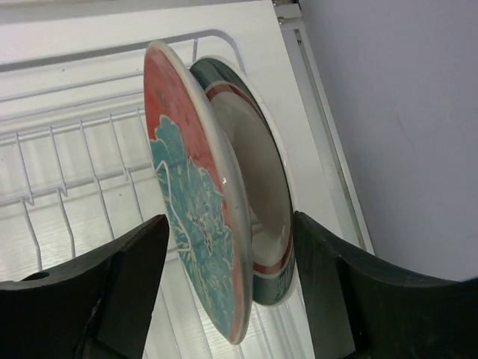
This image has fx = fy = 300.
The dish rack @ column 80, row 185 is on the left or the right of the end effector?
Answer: left
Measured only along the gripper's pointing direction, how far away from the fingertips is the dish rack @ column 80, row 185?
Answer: 121mm
